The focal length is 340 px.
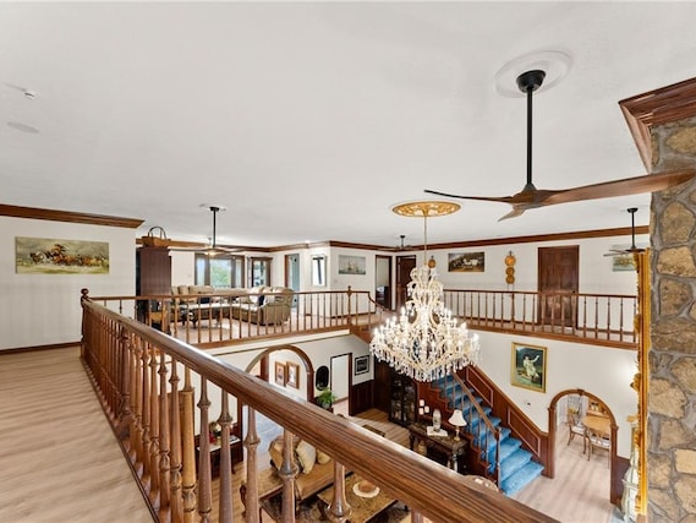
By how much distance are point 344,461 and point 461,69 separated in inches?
67.1

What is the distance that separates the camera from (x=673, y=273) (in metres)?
1.93

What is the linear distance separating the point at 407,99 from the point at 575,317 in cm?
621

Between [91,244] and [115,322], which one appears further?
[91,244]

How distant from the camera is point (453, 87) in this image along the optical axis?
5.78 feet

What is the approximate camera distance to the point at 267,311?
6993 mm

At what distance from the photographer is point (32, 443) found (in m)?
2.30

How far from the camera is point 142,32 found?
1.42 meters

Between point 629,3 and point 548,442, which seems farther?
point 548,442

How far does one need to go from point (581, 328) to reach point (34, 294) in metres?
9.59

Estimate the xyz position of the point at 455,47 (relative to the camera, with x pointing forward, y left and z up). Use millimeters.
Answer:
(1463, -464, 920)

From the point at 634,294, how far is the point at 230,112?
7.75 meters

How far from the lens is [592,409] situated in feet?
27.9

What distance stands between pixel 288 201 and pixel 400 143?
7.29 feet

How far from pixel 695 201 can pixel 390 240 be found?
7053mm

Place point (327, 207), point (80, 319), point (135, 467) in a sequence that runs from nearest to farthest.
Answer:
point (135, 467)
point (327, 207)
point (80, 319)

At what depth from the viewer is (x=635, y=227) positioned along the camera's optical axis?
21.0ft

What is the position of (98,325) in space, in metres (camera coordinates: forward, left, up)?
(3.31, 2.37, -0.61)

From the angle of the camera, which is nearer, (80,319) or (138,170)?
(138,170)

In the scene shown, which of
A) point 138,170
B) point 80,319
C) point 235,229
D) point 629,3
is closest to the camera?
point 629,3

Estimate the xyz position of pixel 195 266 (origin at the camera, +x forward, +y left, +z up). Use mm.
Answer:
(10939, 4818, -154)

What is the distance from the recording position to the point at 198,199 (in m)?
4.38

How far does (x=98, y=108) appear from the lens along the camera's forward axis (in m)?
2.06
